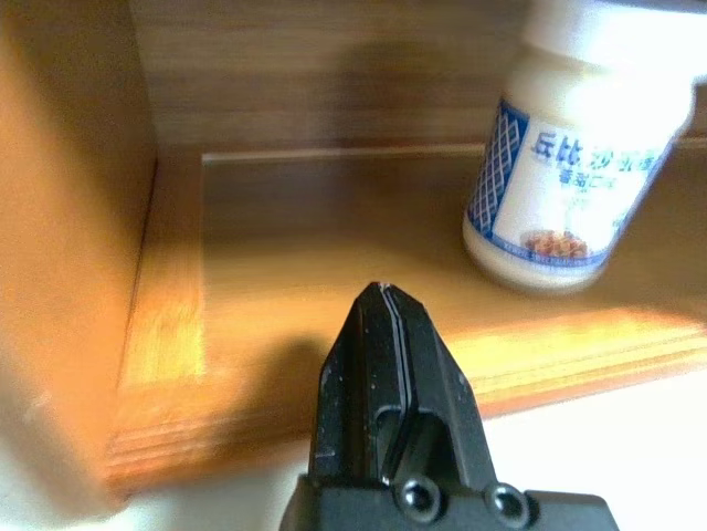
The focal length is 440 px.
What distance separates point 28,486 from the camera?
86 mm

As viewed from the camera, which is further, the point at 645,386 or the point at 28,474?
the point at 645,386

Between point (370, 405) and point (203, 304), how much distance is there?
87 mm

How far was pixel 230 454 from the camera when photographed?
0.102 metres

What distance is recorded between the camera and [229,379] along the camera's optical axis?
0.117m

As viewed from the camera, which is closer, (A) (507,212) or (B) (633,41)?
(B) (633,41)

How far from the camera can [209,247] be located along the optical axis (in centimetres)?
16.3

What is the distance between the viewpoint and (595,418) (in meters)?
0.139

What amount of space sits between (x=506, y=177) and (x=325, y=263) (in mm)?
71

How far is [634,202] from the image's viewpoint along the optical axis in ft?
0.494

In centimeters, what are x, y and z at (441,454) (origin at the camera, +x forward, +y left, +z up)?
(6.8, -1.4, -2.9)

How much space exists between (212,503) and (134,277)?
0.077 meters

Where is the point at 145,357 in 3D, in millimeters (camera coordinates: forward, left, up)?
(121, 58, -25)

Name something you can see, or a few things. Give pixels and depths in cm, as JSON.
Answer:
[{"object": "shelved bottle", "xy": [574, 166], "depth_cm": 13.4}]

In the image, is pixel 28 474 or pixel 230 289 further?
pixel 230 289

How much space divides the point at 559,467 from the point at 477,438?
7.6cm

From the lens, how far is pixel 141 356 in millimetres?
122

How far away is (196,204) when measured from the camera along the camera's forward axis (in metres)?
0.183
